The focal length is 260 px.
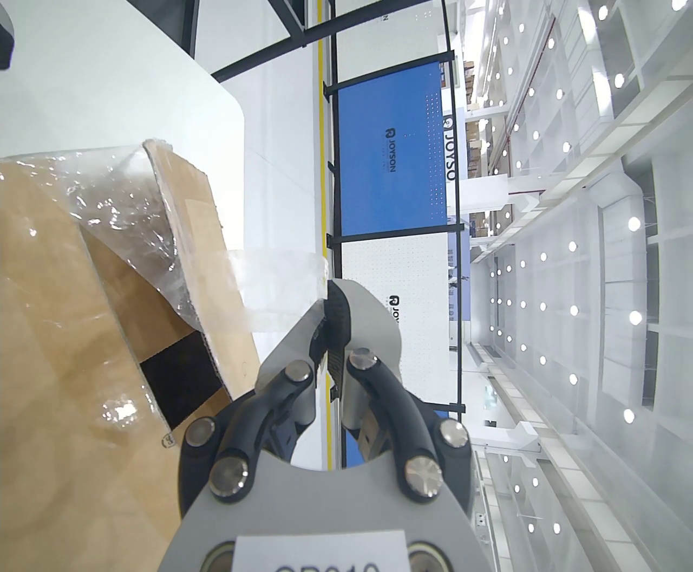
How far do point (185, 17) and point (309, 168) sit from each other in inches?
64.02

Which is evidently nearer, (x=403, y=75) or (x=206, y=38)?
(x=206, y=38)

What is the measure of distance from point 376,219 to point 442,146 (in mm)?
827

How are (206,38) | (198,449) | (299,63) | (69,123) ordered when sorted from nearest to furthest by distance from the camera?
(198,449)
(69,123)
(206,38)
(299,63)

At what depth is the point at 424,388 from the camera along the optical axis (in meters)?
2.26

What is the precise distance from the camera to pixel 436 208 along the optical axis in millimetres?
2184

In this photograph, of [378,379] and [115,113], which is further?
[115,113]

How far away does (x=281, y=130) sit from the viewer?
5.963 feet

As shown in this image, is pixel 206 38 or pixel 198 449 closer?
pixel 198 449

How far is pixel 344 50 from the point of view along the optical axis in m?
2.42

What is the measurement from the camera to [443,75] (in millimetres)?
2129

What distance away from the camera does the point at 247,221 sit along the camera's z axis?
150.3 centimetres

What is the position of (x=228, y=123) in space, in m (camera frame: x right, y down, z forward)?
(-0.192, -0.310, 0.468)

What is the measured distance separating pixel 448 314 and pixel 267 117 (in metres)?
1.98

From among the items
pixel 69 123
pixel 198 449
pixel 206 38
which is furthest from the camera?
pixel 206 38

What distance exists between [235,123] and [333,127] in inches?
96.86

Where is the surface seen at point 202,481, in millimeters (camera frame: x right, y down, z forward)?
(-33, 46, 67)

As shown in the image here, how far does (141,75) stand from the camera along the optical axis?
322 millimetres

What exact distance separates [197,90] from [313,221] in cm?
188.3

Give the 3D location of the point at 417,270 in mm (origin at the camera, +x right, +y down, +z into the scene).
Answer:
(718, -185, 2269)

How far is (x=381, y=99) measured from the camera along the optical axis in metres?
2.33

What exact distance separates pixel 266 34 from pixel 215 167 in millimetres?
1879

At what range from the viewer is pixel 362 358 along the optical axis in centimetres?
9.0
